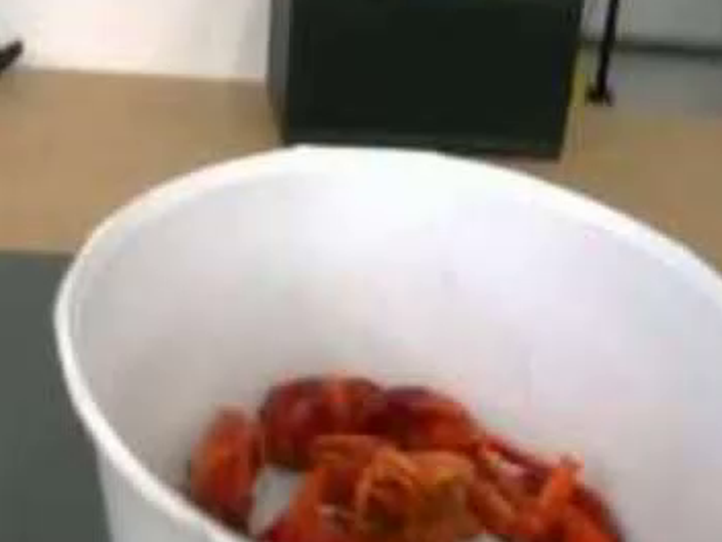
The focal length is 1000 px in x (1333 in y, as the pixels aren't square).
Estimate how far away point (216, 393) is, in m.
0.382
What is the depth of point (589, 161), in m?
0.710
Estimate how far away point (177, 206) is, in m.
0.373
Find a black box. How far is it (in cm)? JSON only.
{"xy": [409, 42], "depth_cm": 65.3}
